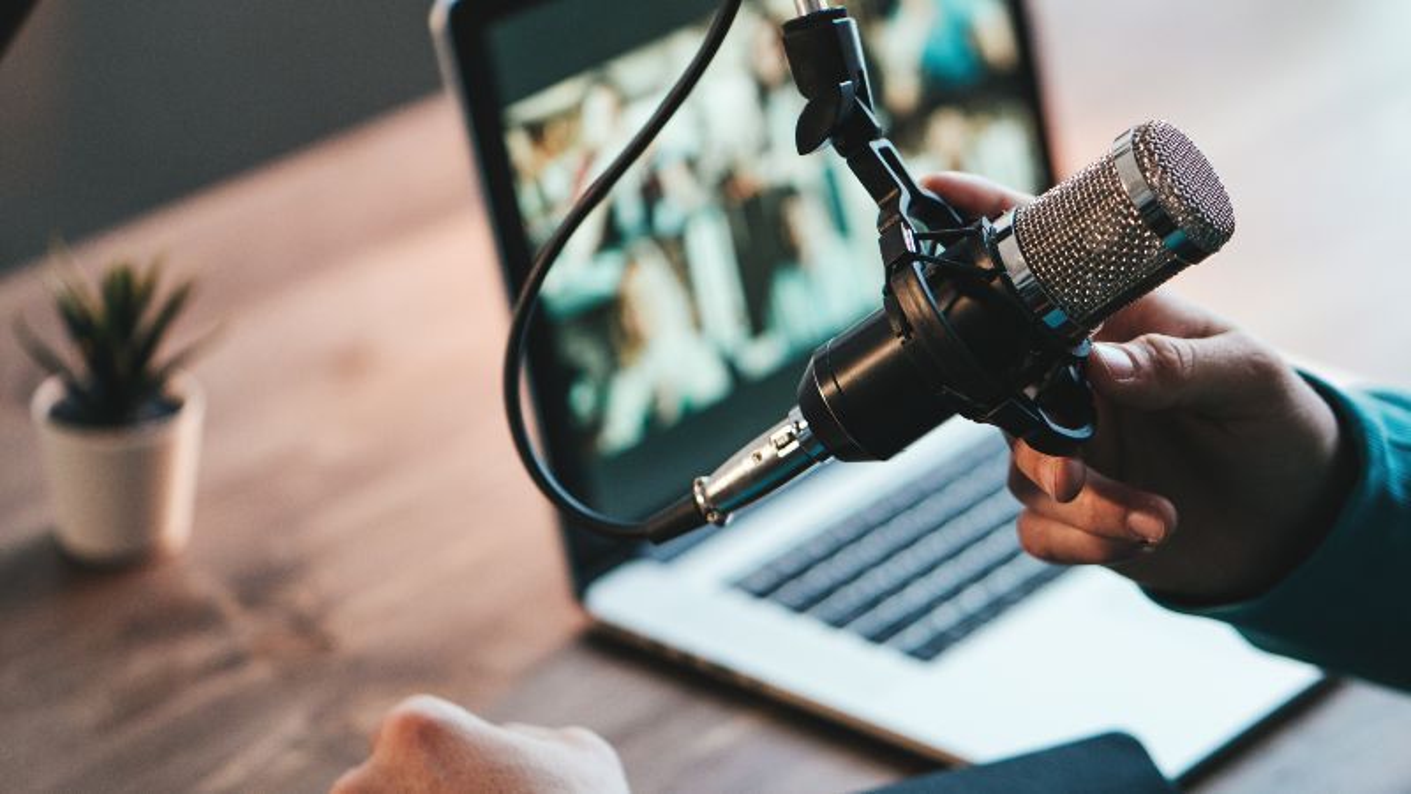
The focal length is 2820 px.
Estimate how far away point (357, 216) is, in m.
1.618
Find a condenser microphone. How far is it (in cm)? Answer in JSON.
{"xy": [992, 318], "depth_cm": 87.3}
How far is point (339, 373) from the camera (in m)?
1.470
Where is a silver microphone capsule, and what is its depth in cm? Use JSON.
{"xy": [1115, 228], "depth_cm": 85.7}
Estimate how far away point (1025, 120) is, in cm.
140.2
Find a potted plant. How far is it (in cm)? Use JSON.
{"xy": [119, 417], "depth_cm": 127.9}
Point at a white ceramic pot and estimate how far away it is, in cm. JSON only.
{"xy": [122, 479], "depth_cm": 127.6}
